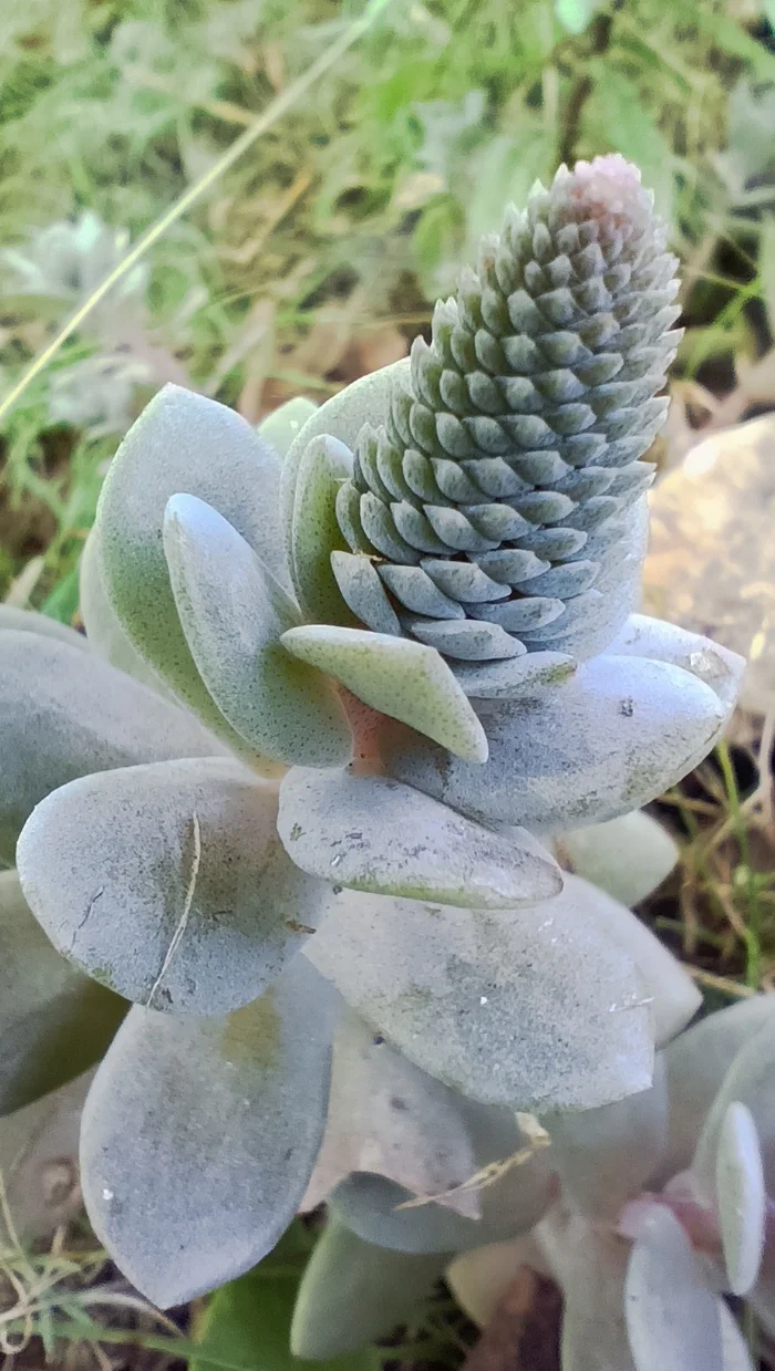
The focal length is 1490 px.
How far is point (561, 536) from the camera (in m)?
0.236
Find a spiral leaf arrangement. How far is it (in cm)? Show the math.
Position in the image: (517, 432)
Edges: (431, 646), (629, 165)
Size in the image = sqrt((629 - 431)^2 + (646 - 165)^2) = 520 px
Real size: about 8.0 cm
Distance from the camera = focal length * real size / size in the image = 1490 * 8.0 / 520 = 22.9 cm
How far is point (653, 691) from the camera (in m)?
0.250
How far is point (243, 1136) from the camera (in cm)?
26.3
